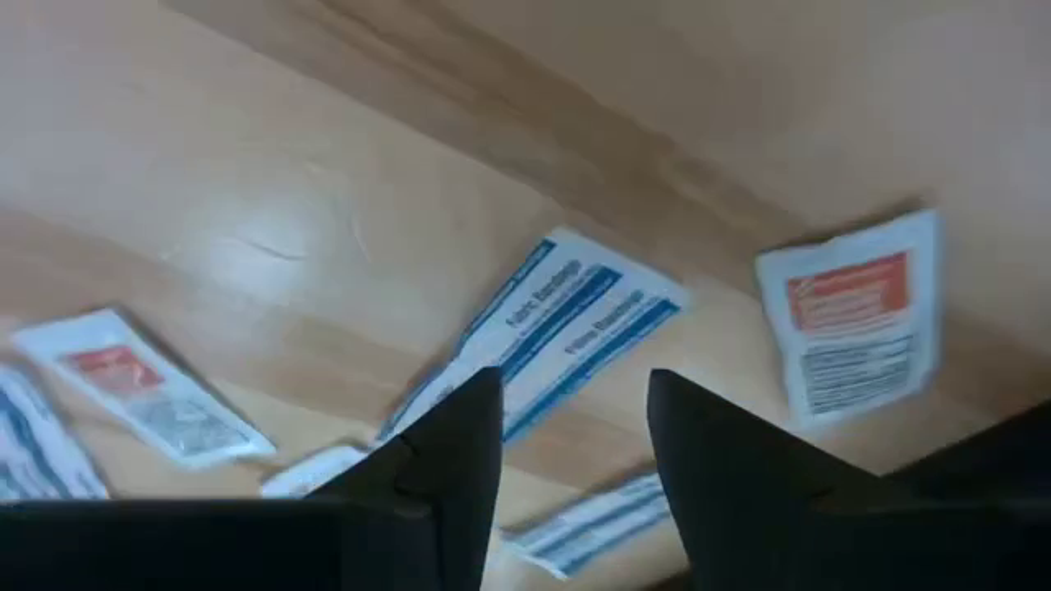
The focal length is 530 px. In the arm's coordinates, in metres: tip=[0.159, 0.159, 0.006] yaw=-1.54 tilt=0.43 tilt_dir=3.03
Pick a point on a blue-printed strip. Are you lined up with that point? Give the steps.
Blue-printed strip: at (662, 311)
Where the gripper would land: (576, 345)
Offset right in the image ≈ 0.016 m
Offset up in the image ≈ 0.012 m
Image right, in the arm's axes = (cos(yaw), sin(yaw)) = (cos(-1.54), sin(-1.54)) = (0.031, -1.000)
Image up, in the arm's axes = (-sin(yaw), cos(yaw)) = (1.000, 0.031)
Move = offset right × image right + offset up × image up = 0.016 × (0.031, -1.000) + 0.012 × (1.000, 0.031) = (0.012, -0.016) m
Target = tip + move = (0.159, 0.159) + (0.012, -0.016) = (0.171, 0.143) m
Length of the move = √(0.012² + (-0.016)²) = 0.02000 m
Lined up (within 0.02 m)? 0.02000 ≥ 0.02, so no
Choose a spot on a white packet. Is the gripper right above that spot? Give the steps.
White packet: at (89, 347)
Where the gripper would land: (576, 345)
Offset right in the image ≈ -0.115 m
Offset up in the image ≈ -0.007 m
Image right, in the arm's axes = (cos(yaw), sin(yaw)) = (cos(-1.54), sin(-1.54)) = (0.031, -1.000)
Image up, in the arm's axes = (-sin(yaw), cos(yaw)) = (1.000, 0.031)
Move = offset right × image right + offset up × image up = -0.115 × (0.031, -1.000) + (-0.007) × (1.000, 0.031) = (-0.011, 0.115) m
Target = tip + move = (0.159, 0.159) + (-0.011, 0.115) = (0.148, 0.274) m
Length of the move = √((-0.011)² + 0.115²) = 0.116 m
Lined up (within 0.02 m)? 0.116 ≥ 0.02, so no
